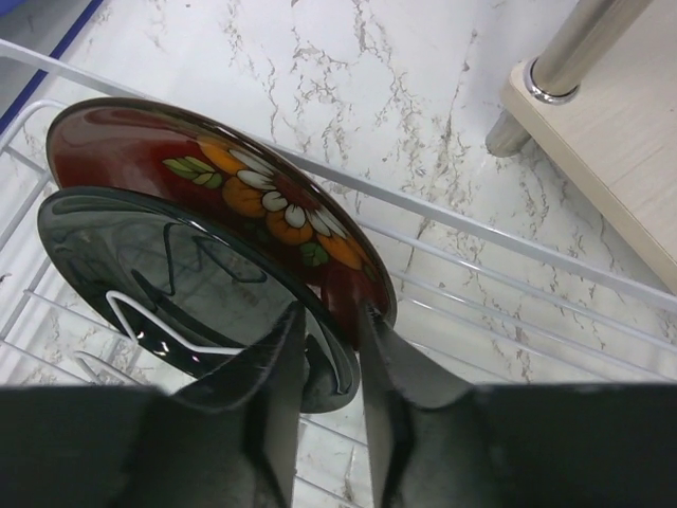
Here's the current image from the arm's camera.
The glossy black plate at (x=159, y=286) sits 0.170 metres from the camera.
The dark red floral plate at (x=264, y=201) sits 0.137 metres from the camera.
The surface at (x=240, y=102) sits 0.293 metres from the camera.
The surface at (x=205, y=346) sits 0.190 metres from the camera.
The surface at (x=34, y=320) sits 0.253 metres from the camera.
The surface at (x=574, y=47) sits 0.192 metres from the camera.
